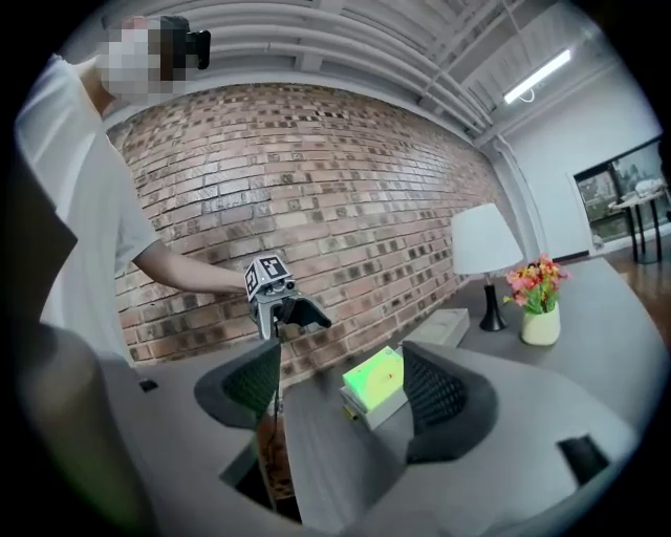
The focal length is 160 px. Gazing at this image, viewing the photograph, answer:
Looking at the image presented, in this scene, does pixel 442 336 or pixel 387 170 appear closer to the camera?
pixel 442 336

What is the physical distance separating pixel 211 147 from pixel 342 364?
100.8 cm

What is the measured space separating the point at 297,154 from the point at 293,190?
197 mm

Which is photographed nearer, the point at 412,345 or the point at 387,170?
the point at 412,345

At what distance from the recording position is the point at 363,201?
2.157 ft

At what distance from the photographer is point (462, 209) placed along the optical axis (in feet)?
3.259

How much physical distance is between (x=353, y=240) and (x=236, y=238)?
1.375ft

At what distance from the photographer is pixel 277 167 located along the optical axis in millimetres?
554

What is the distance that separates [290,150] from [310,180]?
0.607 ft

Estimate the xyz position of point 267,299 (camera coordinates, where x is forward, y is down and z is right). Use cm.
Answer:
(28.7, 6.6, -13.2)

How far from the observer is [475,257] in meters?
0.329

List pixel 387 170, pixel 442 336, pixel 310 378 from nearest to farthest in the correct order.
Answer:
1. pixel 442 336
2. pixel 310 378
3. pixel 387 170

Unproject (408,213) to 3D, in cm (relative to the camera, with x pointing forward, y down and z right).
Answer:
(74.5, -26.4, 36.6)

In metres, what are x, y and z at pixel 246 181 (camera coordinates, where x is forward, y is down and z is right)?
(0.505, -0.310, -0.333)

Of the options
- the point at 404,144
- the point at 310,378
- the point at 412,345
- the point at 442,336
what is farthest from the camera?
the point at 404,144

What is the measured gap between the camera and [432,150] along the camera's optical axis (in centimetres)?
102.7

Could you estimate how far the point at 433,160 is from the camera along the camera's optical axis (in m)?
0.982

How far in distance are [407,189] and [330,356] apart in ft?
2.901

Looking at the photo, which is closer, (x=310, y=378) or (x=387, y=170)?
(x=310, y=378)

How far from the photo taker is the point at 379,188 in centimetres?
70.8

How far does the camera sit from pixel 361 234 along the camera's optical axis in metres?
0.623

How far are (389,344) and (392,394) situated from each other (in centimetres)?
31.4

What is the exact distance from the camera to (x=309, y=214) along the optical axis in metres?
0.565
